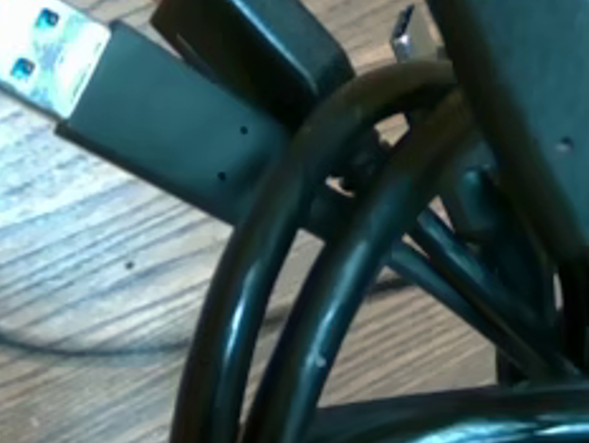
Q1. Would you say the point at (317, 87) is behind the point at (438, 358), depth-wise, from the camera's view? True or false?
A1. False

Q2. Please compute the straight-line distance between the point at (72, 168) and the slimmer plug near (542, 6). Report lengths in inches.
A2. 8.6

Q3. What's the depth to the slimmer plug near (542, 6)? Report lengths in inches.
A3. 3.1

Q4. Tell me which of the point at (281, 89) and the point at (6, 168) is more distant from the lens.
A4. point at (6, 168)

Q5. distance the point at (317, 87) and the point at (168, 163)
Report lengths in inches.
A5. 0.8

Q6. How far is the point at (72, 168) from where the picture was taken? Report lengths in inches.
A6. 10.7

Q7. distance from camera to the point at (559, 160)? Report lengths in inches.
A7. 3.1

